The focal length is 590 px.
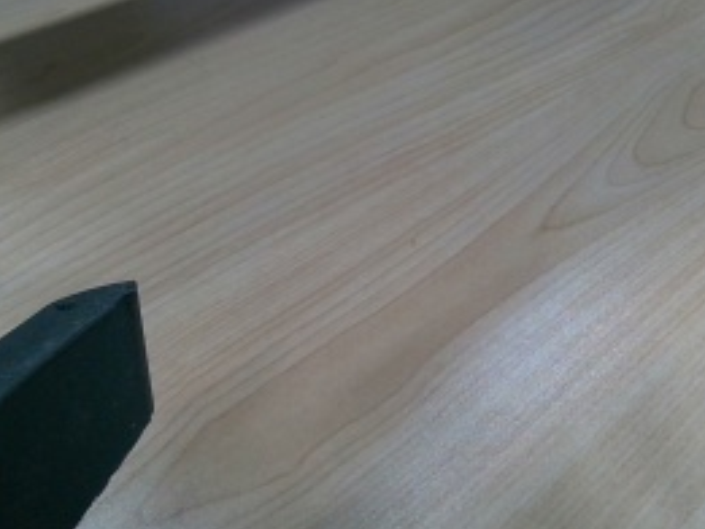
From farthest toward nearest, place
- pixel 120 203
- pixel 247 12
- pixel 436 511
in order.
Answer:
1. pixel 247 12
2. pixel 120 203
3. pixel 436 511

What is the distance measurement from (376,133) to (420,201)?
4.2cm

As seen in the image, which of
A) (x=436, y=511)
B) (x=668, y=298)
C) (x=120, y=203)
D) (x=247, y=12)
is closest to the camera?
(x=436, y=511)

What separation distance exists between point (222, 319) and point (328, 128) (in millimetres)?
94

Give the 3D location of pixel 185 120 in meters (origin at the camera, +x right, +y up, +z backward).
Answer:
(-0.066, 0.057, -0.233)

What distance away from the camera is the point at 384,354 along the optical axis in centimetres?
14.9

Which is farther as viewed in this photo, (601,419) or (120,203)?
(120,203)

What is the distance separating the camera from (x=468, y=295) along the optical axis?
0.16 m

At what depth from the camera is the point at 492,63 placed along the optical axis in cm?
24.9

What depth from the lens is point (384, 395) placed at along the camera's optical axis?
14.1cm

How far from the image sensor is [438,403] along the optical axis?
0.14m

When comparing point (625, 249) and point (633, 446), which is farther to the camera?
point (625, 249)

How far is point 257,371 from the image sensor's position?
148 millimetres

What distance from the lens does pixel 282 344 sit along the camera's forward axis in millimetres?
154

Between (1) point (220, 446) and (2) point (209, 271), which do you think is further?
(2) point (209, 271)

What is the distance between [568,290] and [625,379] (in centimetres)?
3.0

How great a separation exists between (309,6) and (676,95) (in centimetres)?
18.4

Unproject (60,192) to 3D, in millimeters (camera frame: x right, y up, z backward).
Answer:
(-101, 25, -205)

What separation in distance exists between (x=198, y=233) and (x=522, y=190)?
0.342 feet

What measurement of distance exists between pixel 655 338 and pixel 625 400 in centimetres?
2.1

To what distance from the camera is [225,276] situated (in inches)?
6.77

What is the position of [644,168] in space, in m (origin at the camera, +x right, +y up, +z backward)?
(0.097, 0.032, -0.191)

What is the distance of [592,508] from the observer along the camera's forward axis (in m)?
0.12
